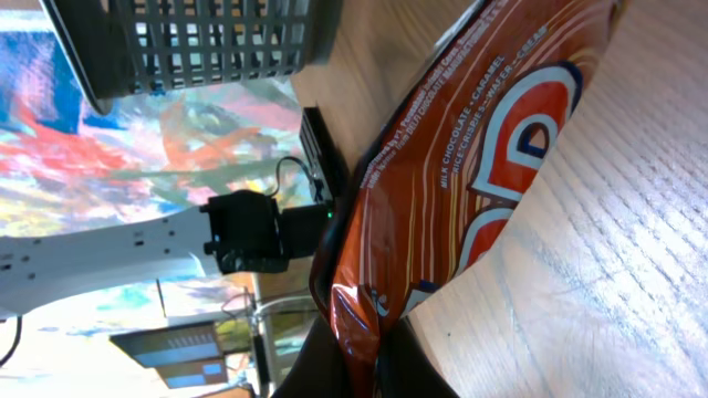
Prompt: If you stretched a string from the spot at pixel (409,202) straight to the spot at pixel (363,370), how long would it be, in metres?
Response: 0.035 meters

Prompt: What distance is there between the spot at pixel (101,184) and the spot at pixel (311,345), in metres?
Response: 1.173 meters

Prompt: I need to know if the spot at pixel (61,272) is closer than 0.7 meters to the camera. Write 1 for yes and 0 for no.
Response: 1

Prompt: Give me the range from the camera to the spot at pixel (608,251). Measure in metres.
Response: 0.164 meters

